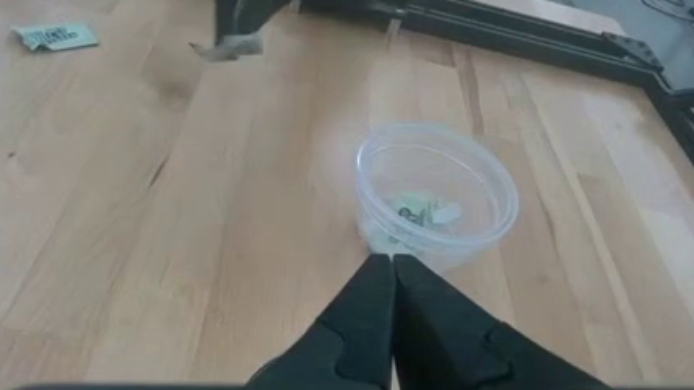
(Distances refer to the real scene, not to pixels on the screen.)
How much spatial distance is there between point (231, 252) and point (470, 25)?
1.331 feet

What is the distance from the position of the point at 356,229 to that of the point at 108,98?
0.677 ft

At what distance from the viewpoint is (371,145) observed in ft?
1.102

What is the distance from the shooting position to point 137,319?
27.1 cm

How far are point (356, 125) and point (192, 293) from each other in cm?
20.5

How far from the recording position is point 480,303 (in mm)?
336

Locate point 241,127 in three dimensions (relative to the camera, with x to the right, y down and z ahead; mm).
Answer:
(-80, -51, 398)

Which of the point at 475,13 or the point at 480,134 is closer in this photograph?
the point at 480,134

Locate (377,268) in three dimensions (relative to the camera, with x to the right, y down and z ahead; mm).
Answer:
(6, 14, 100)

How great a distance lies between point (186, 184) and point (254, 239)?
62 mm

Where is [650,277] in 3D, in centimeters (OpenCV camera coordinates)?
(22.7, 6.1, 39.4)

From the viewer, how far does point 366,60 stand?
51.3 cm

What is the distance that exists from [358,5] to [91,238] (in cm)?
37.2

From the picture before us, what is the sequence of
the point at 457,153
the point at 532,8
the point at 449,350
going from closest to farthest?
the point at 449,350
the point at 457,153
the point at 532,8

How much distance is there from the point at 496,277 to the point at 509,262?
1.9cm

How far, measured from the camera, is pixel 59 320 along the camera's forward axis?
0.260 m

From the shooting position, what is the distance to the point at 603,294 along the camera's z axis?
36.9 cm

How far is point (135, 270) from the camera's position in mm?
290

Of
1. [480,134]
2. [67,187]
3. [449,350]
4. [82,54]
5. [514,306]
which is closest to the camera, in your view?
[449,350]

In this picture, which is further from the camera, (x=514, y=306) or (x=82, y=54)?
(x=82, y=54)

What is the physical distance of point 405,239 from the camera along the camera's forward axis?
1.001 feet

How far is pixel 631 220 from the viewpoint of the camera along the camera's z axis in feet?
1.439
